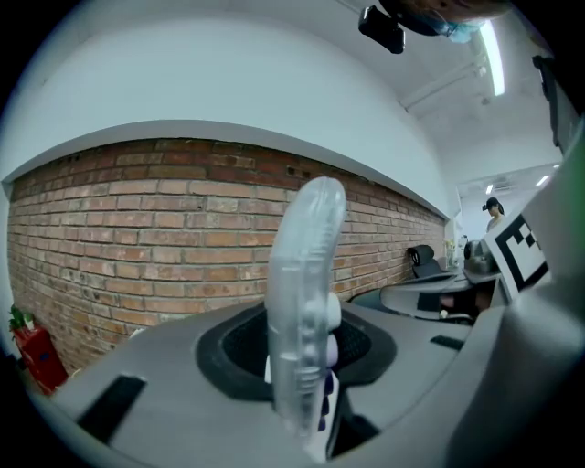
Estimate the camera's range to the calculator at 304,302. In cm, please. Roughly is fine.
8 centimeters
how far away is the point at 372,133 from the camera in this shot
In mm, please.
622 millimeters
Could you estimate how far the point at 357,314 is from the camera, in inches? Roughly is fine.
3 inches
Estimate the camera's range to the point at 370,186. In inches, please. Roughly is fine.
30 inches
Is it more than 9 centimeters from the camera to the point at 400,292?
Yes
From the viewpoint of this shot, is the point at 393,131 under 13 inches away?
No
